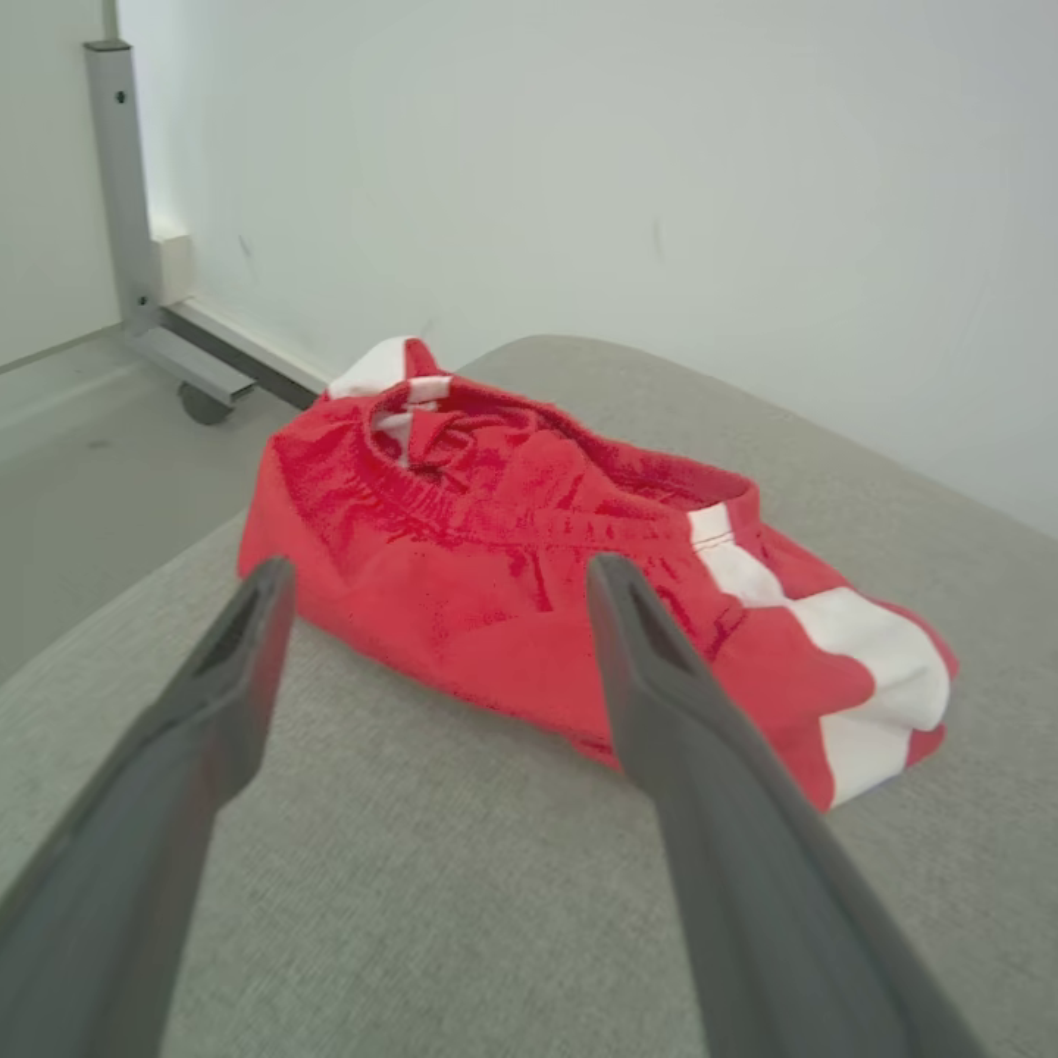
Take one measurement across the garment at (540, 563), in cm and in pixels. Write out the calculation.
Actual size ≈ 26.0 cm
Opposite edges: (266, 448), (942, 732)
Apparent size = √((942 − 266)² + (732 − 448)²) = 733 px
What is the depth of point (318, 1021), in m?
0.17
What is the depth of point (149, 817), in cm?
6.7
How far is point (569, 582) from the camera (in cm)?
24.9
